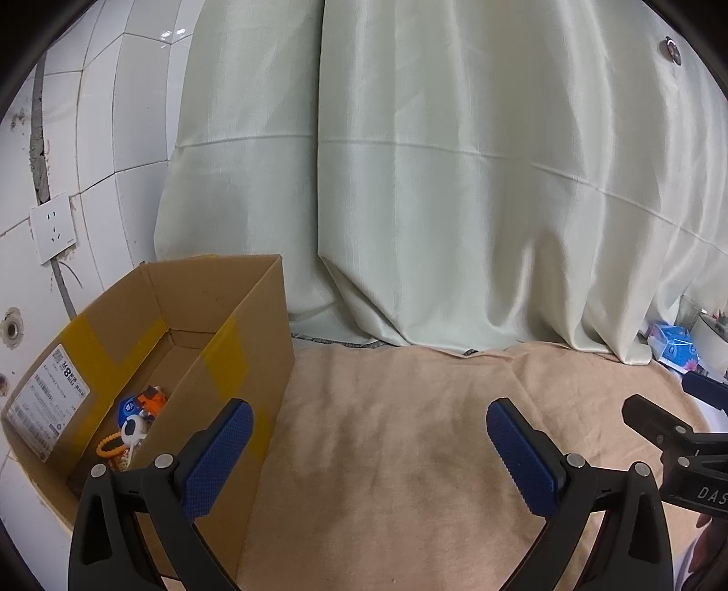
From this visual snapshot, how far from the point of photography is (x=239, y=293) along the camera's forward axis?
33.8cm

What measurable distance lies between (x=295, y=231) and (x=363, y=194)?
10.0 cm

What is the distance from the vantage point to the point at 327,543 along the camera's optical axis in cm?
18.6

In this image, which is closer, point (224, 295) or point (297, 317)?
point (224, 295)

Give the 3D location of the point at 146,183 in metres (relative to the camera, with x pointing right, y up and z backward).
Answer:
(-0.343, 0.207, -0.291)

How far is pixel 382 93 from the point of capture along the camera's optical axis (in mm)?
230

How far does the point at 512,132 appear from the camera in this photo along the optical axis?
26.6 centimetres

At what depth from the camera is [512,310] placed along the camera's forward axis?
1.400 ft

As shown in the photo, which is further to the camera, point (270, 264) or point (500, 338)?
point (500, 338)

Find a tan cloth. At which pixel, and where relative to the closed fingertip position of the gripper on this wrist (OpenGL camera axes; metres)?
(386, 454), offset (0.019, -0.111, -0.140)

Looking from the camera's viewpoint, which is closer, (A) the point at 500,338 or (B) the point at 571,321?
(B) the point at 571,321

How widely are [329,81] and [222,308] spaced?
317 mm

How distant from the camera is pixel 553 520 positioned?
0.135 feet

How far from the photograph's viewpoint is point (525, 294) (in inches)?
15.78

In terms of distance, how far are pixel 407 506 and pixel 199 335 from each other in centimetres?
37.2

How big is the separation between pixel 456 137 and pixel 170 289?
1.458 feet

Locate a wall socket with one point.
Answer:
[52,234]

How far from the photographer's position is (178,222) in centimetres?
28.7

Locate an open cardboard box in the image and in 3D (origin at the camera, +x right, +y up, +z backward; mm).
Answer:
(268, 327), at (-105, -10, -278)

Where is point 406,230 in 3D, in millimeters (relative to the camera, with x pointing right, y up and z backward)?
(48, 110, -339)
